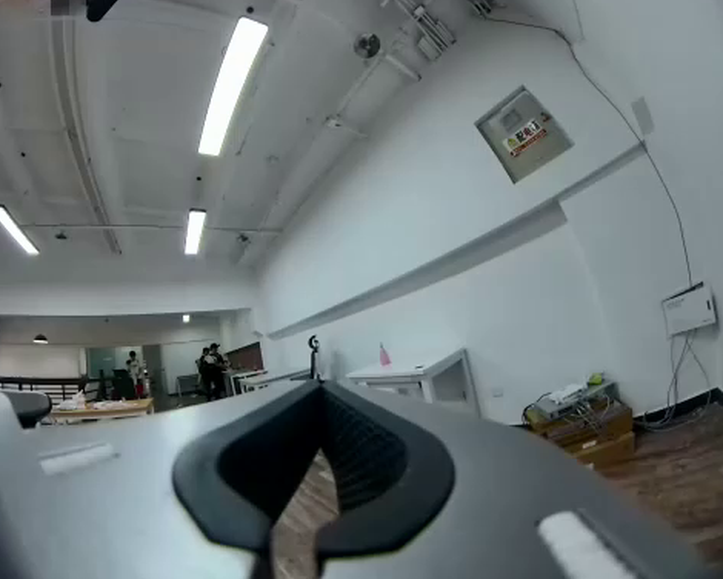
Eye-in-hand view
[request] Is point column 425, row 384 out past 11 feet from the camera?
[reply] No.
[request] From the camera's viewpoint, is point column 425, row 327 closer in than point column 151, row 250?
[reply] Yes.
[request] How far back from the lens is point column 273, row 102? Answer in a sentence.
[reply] The camera's distance to point column 273, row 102 comes out to 5.6 feet.
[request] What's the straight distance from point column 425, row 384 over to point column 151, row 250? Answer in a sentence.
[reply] Going straight from point column 425, row 384 to point column 151, row 250 covers 16.5 feet.
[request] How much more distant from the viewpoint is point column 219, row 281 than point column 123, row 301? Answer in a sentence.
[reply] Relative to point column 123, row 301, point column 219, row 281 is further back by 4.5 feet.
